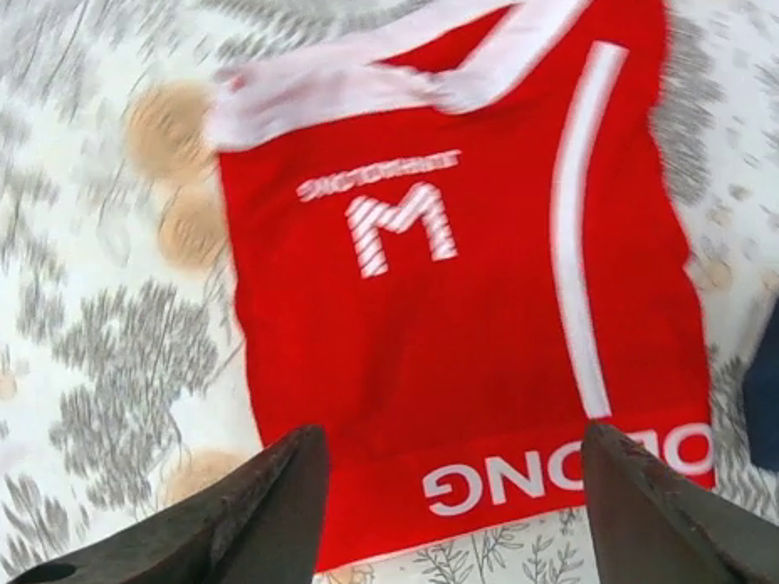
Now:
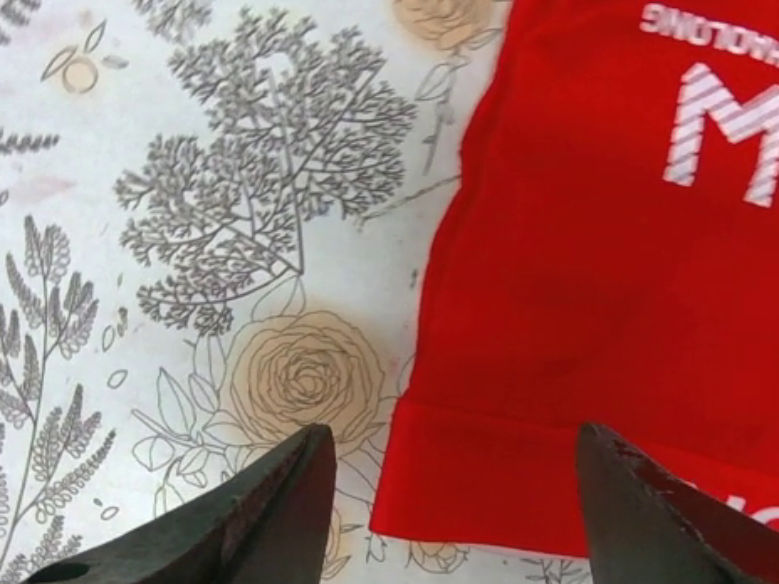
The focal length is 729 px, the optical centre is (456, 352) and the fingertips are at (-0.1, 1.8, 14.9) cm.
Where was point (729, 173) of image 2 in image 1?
[411, 250]
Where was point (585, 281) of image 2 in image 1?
[347, 359]
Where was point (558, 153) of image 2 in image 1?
[290, 294]
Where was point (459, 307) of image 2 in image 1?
[278, 410]
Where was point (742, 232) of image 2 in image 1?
[444, 279]
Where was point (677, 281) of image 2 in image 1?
[413, 331]
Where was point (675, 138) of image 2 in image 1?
[360, 249]
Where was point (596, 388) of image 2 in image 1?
[392, 422]
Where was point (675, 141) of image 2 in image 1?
[361, 251]
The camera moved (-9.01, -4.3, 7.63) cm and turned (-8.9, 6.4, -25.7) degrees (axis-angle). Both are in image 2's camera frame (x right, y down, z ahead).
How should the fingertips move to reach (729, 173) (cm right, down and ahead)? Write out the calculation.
Same point in image 1: (411, 250)
Lens distortion: small
Without the rotation = (411, 250) rotated by (8.9, -6.4, 25.7) degrees = (405, 105)
Parallax in x = 405 - 729 = -324 px
Pixels from centre = 405 - 456 = -51 px
Depth = (focal length * move right - pixels from centre * move ahead) / parallax = (729 * (-9.01) - (-51) * 7.63) / (-324) = (-6568.29 - (-389.13)) / (-324) = -6179.16 / (-324) = 19.1 cm
Right of the camera = (x - centre x) * depth / focal length = (729 - 456) * 19.1 / 729 = 7.2 cm
Down from the camera = (y - centre y) * depth / focal length = (173 - 352) * 19.1 / 729 = -4.7 cm
From the fingertips = (right, down, depth) - fingertips = (7.2, -4.7, 19.1) - (-0.1, 1.8, 14.9) = (7.3, -6.5, 4.2) cm
Would the fingertips close on that exact spot? no
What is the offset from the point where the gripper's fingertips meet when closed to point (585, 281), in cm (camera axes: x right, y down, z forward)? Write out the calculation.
Same point in image 1: (347, 359)
Lens distortion: small
Without the rotation = (347, 359) rotated by (8.9, -6.4, 25.7) degrees = (296, 179)
Parallax in x = 296 - 585 = -289 px
Pixels from centre = 296 - 456 = -160 px
Depth = (focal length * move right - pixels from centre * move ahead) / parallax = (729 * (-9.01) - (-160) * 7.63) / (-289) = (-6568.29 - (-1220.8)) / (-289) = -5347.49 / (-289) = 18.5 cm
Right of the camera = (x - centre x) * depth / focal length = (585 - 456) * 18.5 / 729 = 3.3 cm
Down from the camera = (y - centre y) * depth / focal length = (281 - 352) * 18.5 / 729 = -1.8 cm
From the fingertips = (right, down, depth) - fingertips = (3.3, -1.8, 18.5) - (-0.1, 1.8, 14.9) = (3.4, -3.6, 3.6) cm
Would the fingertips close on that exact spot? no
